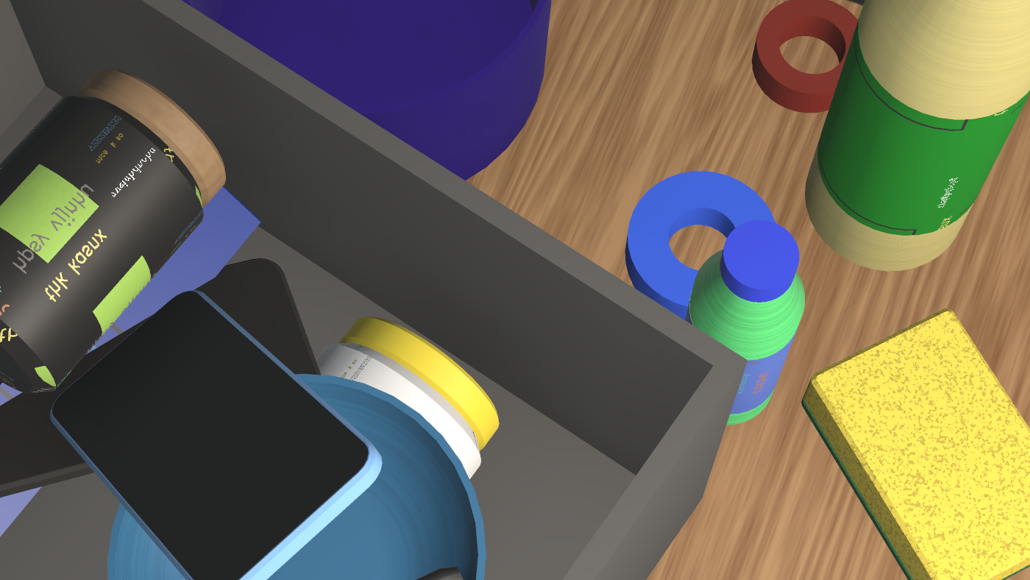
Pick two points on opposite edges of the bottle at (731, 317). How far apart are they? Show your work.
Real span ≈ 4.5 cm
Edge pixels: (689, 301), (793, 340)
Apparent span = sqrt((793 - 689)^2 + (340 - 301)^2) = 111 px
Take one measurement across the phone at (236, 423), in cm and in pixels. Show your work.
Real span ≈ 7.7 cm
Edge pixels: (131, 514), (294, 374)
Apparent span = sqrt((294 - 131)^2 + (514 - 374)^2) = 215 px
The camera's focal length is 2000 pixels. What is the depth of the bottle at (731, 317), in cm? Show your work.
Depth = focal length * real span / apparent span = 2000 * 4.5 / 111 = 81.1 cm
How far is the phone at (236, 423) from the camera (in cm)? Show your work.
Depth = focal length * real span / apparent span = 2000 * 7.7 / 215 = 71.6 cm
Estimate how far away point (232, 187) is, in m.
0.911
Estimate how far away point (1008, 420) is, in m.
0.870
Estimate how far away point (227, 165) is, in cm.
89.0
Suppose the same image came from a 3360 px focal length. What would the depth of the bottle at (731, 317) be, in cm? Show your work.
Depth = focal length * real span / apparent span = 3360 * 4.5 / 111 = 136.2 cm
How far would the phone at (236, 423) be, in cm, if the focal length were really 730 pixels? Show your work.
Depth = focal length * real span / apparent span = 730 * 7.7 / 215 = 26.1 cm
